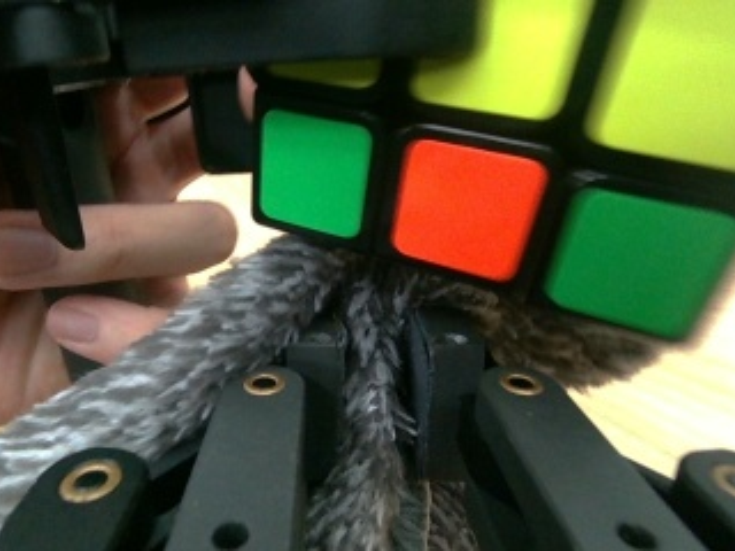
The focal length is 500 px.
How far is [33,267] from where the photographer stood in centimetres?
11.2

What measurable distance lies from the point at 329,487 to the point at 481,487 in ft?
0.071

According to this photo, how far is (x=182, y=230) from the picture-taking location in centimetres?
13.4

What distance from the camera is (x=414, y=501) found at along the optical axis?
0.082 meters

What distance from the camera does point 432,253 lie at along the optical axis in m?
0.095

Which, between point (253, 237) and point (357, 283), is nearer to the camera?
point (357, 283)

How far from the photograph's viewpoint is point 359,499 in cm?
7.3

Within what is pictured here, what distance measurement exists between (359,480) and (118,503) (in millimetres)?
35

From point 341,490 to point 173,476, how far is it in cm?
2.5

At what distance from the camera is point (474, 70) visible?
7.9cm

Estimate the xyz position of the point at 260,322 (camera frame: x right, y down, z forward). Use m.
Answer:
(-0.017, 0.007, 0.077)

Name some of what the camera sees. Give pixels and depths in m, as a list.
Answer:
- grey fuzzy cloth (217, 345): 0.073 m

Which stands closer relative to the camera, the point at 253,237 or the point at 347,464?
the point at 347,464

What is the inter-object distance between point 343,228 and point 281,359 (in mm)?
31

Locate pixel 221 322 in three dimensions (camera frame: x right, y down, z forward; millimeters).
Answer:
(-23, 7, 76)

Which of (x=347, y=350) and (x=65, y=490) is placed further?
(x=347, y=350)

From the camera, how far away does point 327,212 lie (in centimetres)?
9.8

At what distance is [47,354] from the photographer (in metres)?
0.149
